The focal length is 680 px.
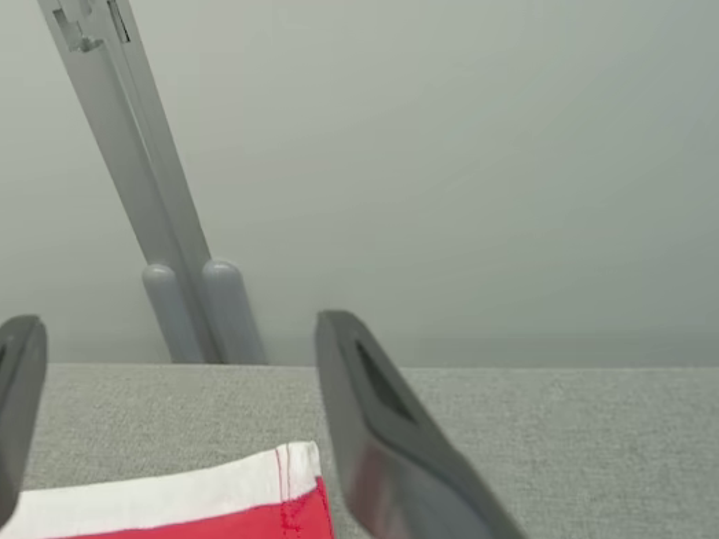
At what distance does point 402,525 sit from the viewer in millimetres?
80

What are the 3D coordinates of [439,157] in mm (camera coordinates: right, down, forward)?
(58, -87, 571)

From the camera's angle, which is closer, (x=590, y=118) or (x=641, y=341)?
(x=590, y=118)

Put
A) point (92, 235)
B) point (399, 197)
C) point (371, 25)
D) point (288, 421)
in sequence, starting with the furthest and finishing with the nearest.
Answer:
point (92, 235) → point (399, 197) → point (371, 25) → point (288, 421)

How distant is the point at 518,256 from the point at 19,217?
477 mm

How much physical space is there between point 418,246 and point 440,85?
0.483 ft

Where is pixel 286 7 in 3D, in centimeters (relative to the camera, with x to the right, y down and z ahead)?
(-5.2, -19.2, 50.5)

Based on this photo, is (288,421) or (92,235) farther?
(92,235)

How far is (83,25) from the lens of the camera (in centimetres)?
52.2

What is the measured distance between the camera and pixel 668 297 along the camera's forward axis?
633 mm

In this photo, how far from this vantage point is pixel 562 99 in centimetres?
53.5

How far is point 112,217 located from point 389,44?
12.13 inches

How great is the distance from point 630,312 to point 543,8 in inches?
10.79

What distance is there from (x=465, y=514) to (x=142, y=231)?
619mm

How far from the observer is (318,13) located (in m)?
0.506

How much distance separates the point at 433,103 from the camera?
1.783 feet

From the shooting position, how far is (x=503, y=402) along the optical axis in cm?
34.9

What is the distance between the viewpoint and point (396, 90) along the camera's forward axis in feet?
1.766

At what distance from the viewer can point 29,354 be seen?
0.092 metres

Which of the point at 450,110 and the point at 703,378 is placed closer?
the point at 703,378

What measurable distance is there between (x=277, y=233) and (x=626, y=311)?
0.295 metres

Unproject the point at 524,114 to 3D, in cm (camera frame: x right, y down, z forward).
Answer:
(11.3, -11.1, 54.5)

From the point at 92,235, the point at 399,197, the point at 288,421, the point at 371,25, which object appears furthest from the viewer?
the point at 92,235
